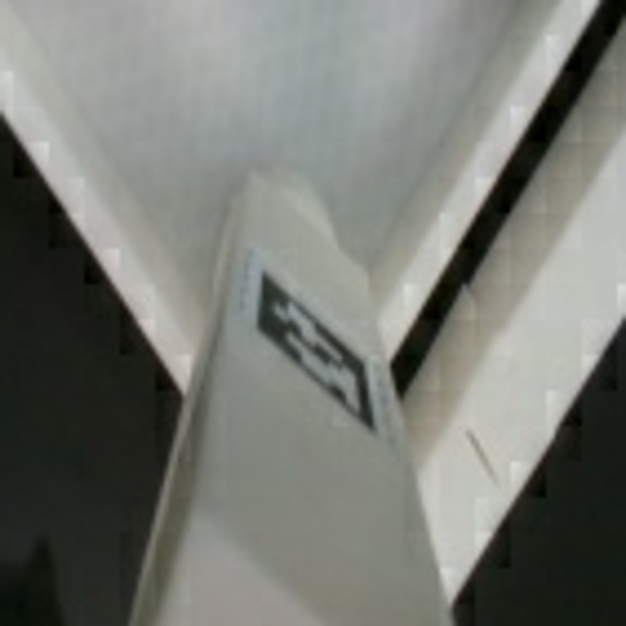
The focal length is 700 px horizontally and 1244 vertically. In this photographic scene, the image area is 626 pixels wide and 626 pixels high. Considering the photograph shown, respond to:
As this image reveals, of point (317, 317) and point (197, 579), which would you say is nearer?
point (197, 579)

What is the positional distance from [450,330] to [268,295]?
96mm

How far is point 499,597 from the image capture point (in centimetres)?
21.7

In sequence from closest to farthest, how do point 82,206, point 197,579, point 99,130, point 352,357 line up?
point 197,579 → point 352,357 → point 82,206 → point 99,130

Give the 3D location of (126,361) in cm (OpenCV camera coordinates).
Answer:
(-5.3, 0.8, 19.8)

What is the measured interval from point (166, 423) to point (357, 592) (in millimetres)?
139

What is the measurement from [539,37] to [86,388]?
0.132 metres

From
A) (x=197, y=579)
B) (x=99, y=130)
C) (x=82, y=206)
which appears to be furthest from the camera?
(x=99, y=130)

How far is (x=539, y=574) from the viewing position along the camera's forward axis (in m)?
0.217

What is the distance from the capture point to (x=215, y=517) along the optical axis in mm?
64

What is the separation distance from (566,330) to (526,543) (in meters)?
0.053

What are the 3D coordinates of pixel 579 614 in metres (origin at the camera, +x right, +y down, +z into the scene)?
(0.082, 0.052, 0.220)

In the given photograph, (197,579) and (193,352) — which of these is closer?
(197,579)

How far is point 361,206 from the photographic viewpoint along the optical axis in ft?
0.643

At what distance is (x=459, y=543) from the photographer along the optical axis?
18.2cm

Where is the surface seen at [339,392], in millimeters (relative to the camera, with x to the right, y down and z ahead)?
(4, 7, 104)

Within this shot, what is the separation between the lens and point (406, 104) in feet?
0.633

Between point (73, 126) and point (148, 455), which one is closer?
point (73, 126)

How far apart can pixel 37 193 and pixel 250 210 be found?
0.264 ft

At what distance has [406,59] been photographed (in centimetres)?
19.1

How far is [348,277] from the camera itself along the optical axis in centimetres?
15.2

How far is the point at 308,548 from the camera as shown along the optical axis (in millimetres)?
71
